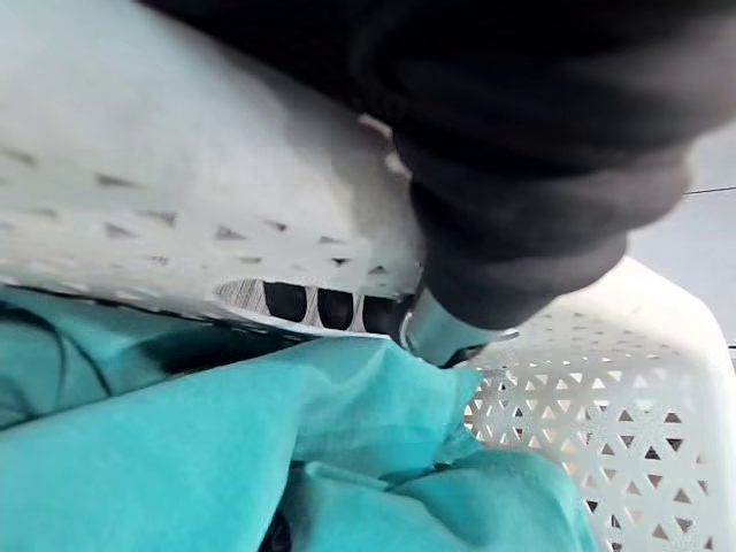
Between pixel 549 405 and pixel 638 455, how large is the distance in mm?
46

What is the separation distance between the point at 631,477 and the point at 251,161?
225 mm

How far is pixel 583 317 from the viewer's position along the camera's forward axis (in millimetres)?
148

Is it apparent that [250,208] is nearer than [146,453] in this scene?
Yes

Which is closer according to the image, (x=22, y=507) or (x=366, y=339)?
(x=22, y=507)

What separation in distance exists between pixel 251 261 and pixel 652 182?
0.287 feet

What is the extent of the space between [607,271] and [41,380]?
0.565 feet

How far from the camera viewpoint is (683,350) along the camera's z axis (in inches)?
6.94

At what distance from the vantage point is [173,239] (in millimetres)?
79

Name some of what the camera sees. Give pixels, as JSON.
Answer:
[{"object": "teal cloth", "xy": [229, 460]}]

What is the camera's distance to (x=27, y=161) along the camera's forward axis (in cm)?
5.8

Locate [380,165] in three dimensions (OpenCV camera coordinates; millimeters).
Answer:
(1, -25, 71)

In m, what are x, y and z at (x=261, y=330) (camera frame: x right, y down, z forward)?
(-0.045, 0.017, 0.134)

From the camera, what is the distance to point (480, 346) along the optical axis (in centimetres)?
11.2

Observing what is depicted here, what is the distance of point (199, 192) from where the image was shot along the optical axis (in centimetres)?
6.6

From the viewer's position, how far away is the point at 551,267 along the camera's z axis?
75 millimetres

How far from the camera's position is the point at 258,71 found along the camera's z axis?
0.06 meters
